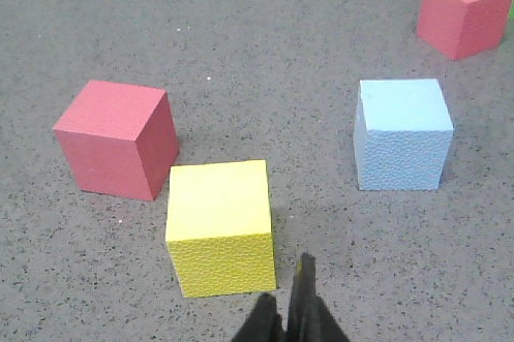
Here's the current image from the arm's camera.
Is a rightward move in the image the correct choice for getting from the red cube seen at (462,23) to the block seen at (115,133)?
no
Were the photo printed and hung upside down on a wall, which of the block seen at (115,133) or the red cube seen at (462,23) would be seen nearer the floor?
the red cube
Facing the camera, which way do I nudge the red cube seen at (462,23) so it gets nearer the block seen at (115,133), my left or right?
right
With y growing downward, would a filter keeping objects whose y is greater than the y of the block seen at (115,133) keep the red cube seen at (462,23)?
no
